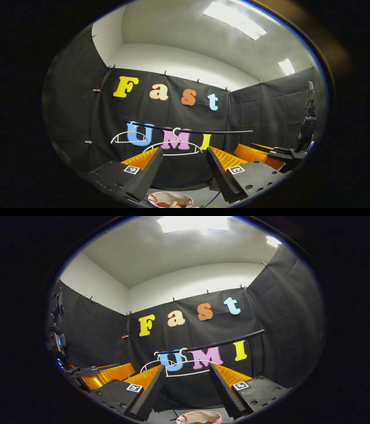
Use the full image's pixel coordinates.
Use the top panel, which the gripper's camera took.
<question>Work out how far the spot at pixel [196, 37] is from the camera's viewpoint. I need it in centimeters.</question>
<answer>Maybe 161.7 cm.</answer>
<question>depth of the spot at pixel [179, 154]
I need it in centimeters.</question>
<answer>About 91.5 cm from the camera.</answer>
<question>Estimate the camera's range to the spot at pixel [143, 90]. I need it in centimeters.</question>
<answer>I'd estimate 105.2 cm.</answer>
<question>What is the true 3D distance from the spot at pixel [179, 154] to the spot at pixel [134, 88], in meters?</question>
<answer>1.044 m or so.</answer>
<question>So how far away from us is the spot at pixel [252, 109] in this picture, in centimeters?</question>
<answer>Looks like 92.4 cm.</answer>
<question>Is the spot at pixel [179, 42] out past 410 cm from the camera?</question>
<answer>no</answer>
